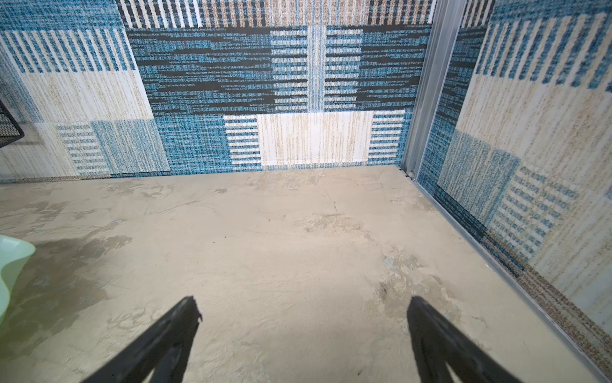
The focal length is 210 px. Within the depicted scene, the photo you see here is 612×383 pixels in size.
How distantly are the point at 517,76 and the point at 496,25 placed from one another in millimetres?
84

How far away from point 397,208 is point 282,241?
19.9 centimetres

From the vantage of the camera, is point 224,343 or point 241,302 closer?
point 224,343

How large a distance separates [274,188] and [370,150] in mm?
253

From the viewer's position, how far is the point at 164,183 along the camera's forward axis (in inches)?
17.22

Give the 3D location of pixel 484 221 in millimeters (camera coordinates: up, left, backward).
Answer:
(-49, -294, -348)

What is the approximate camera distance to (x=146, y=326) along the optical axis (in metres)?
0.211

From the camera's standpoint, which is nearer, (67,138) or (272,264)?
(272,264)

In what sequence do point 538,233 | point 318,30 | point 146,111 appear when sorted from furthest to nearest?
point 146,111, point 318,30, point 538,233

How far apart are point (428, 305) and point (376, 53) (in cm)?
45.3

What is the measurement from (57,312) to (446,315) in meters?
0.401

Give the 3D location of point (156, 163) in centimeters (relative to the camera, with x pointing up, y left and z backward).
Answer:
(5.4, 33.4, -49.3)

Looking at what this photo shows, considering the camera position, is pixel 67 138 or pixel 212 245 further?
pixel 67 138

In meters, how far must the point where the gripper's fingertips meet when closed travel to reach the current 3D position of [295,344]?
0.132

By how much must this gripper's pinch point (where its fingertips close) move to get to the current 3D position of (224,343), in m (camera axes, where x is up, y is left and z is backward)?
(-0.082, 0.071, -0.104)

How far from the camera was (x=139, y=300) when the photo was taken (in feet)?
0.767

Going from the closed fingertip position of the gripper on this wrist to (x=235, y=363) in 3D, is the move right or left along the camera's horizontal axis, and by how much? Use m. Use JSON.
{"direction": "left", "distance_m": 0.057}

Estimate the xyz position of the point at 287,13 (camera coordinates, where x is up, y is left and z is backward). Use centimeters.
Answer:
(29.2, 2.8, -38.2)

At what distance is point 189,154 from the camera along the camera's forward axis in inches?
19.27

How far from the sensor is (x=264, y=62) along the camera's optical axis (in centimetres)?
41.6

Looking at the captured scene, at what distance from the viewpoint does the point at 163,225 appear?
335 millimetres

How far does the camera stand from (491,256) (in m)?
0.338

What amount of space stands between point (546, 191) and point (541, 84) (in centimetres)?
12.1

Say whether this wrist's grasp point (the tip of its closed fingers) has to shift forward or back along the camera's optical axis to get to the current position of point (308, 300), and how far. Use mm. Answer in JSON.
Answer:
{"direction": "forward", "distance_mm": 138}

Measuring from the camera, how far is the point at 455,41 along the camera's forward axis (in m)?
0.386

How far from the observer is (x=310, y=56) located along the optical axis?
0.416m

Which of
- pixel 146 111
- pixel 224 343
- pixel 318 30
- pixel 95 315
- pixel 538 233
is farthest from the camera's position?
pixel 146 111
